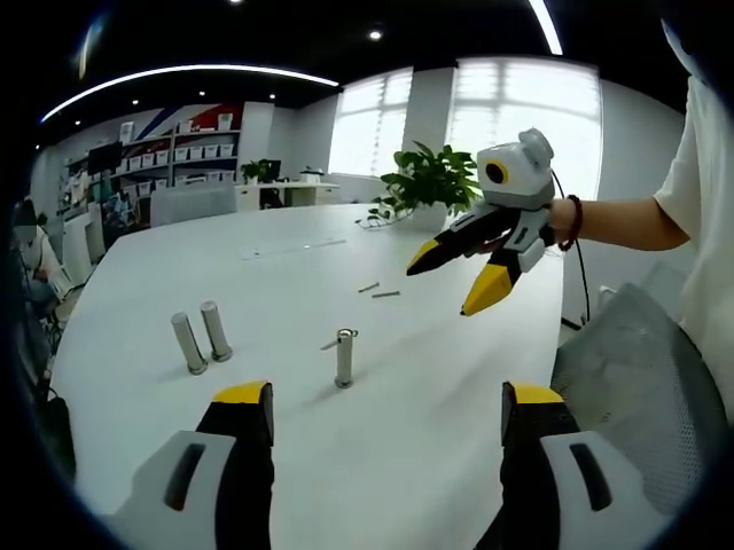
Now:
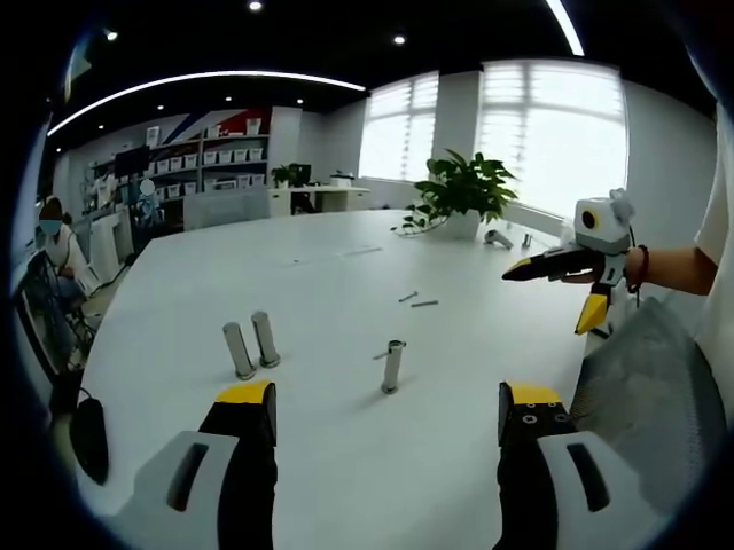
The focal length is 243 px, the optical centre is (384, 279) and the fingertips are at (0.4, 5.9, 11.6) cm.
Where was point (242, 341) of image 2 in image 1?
[191, 333]
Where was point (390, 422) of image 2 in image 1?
[348, 417]
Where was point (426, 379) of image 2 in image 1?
[383, 372]
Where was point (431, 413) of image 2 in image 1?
[390, 408]
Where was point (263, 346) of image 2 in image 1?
[213, 339]
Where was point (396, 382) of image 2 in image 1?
[350, 376]
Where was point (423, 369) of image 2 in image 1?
[381, 361]
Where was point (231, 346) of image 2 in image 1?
[180, 339]
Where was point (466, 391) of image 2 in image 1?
[427, 383]
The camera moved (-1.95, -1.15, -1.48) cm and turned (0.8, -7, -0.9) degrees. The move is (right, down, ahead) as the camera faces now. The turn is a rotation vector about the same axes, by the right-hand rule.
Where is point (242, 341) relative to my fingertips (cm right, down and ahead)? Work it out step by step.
Match in image 1: (191, 333)
Lens distortion: too large to triangulate
Estimated depth ≈ 21.4 cm
Right of the camera ≈ -14.6 cm
Down from the camera ≈ 6.4 cm
From the fingertips = (right, down, depth) - fingertips = (-14.6, 6.4, 21.4) - (0.4, 5.9, 11.6) = (-15.0, 0.5, 9.8) cm
Between the fingers? no
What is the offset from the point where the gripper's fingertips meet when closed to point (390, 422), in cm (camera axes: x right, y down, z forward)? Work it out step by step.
Match in image 1: (348, 417)
Lens distortion: too large to triangulate
Estimated depth ≈ 20.2 cm
Right of the camera ≈ 0.6 cm
Down from the camera ≈ 13.6 cm
From the fingertips = (right, down, depth) - fingertips = (0.6, 13.6, 20.2) - (0.4, 5.9, 11.6) = (0.2, 7.7, 8.6) cm
Between the fingers? no
